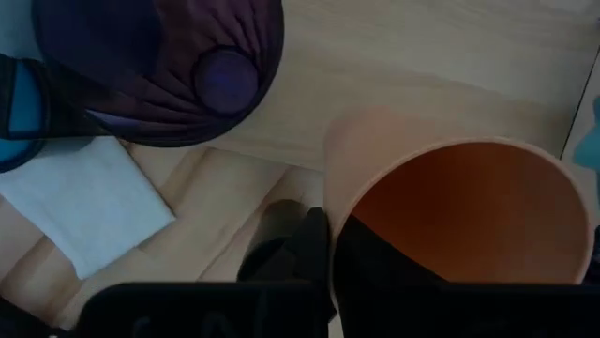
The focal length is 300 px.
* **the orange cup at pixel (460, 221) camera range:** 0.140 m
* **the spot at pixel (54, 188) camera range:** 0.305 m
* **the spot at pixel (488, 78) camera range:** 0.289 m
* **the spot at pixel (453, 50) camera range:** 0.282 m
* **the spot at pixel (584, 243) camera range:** 0.091 m
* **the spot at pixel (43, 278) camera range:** 0.325 m
